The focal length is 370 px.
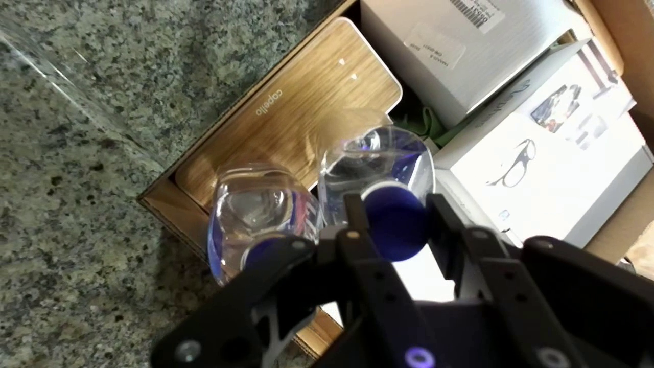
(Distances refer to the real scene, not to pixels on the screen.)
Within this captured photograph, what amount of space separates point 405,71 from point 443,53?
45 millimetres

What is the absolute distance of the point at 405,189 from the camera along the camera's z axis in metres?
0.164

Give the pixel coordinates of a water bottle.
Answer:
(379,177)

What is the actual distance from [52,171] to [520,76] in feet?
1.425

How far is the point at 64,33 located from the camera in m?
0.414

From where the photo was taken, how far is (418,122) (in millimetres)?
396

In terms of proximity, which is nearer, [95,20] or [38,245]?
[38,245]

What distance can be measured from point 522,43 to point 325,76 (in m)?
0.178

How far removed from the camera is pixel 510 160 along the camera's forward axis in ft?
1.086

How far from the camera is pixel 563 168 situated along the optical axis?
1.129 ft

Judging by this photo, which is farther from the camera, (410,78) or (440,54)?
(410,78)

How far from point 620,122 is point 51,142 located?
20.41 inches

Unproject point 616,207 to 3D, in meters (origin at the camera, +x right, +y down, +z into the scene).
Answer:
(0.284, 0.023, 0.371)

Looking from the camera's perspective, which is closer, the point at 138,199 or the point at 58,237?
the point at 138,199

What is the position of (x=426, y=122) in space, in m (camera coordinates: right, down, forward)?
(0.100, -0.064, 0.388)

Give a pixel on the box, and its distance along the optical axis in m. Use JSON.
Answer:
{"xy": [182, 212], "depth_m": 0.249}

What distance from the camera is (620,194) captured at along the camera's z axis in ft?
1.216

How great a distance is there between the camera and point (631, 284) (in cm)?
10.1

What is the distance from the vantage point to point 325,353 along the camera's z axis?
8.3cm
